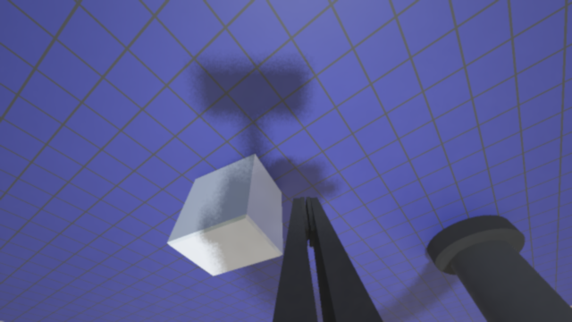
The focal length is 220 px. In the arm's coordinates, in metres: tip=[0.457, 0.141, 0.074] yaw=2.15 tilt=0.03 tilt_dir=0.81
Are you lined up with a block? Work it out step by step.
Block: pixel (231, 218)
Spot straight below the gripper: (294, 131)
Offset right in the image ≈ -0.040 m
Offset up in the image ≈ -0.023 m
Image right, in the arm's axes = (cos(yaw), sin(yaw)) = (cos(2.15), sin(2.15)) = (-0.547, 0.837)
Image up, in the arm's axes = (-sin(yaw), cos(yaw)) = (-0.837, -0.547)
Move = offset right · image right + offset up · image up = -0.040 · (-0.547, 0.837) + (-0.023) · (-0.837, -0.547) = (0.041, -0.021) m
New position = tip + move = (0.457, 0.141) + (0.041, -0.021) = (0.498, 0.120) m
Length of the move = √(0.041² + (-0.021)²) = 0.046 m
Lined up (within 0.02 m)? 0.046 ≥ 0.02, so no
